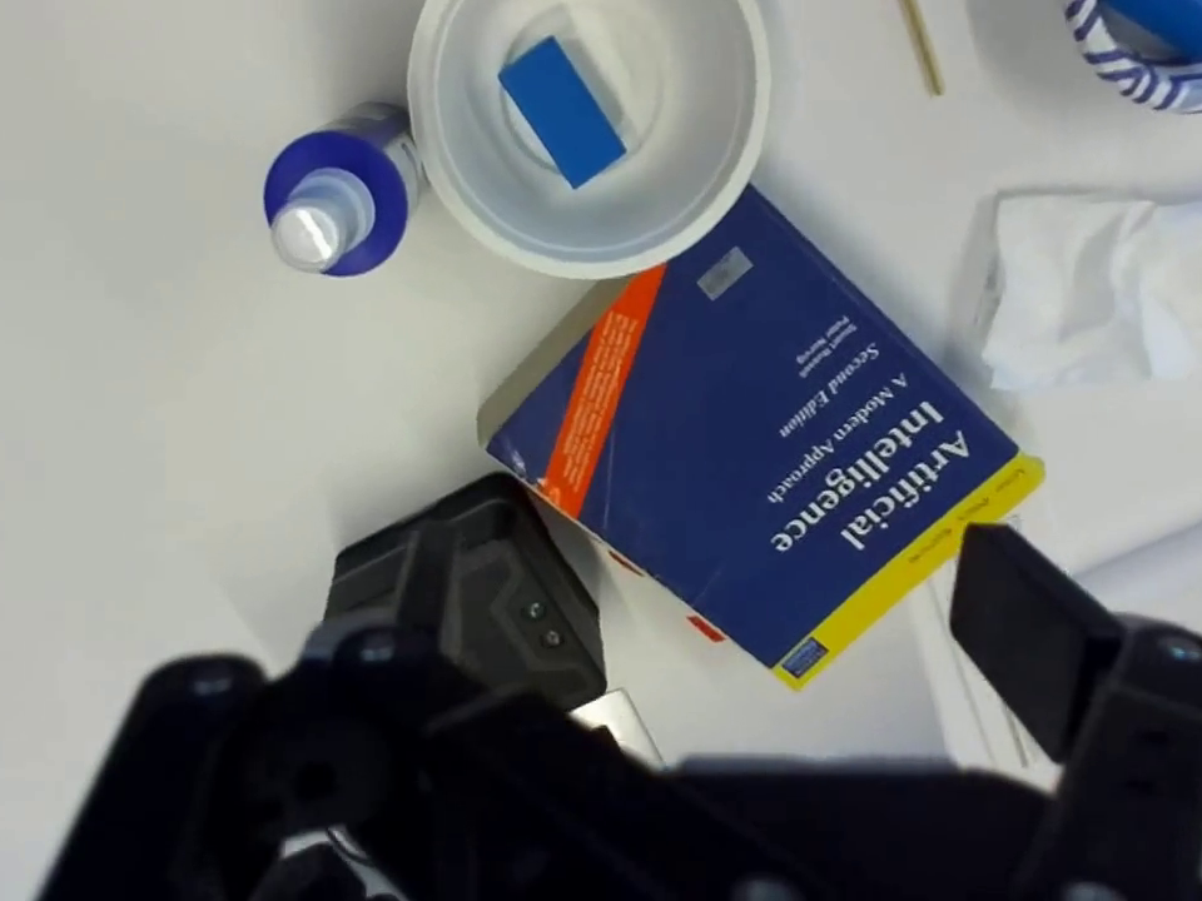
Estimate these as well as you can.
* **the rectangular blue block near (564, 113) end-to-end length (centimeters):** 6.4
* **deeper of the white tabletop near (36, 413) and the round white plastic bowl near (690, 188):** white tabletop
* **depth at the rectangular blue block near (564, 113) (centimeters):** 42.8
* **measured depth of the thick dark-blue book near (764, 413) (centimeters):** 48.2
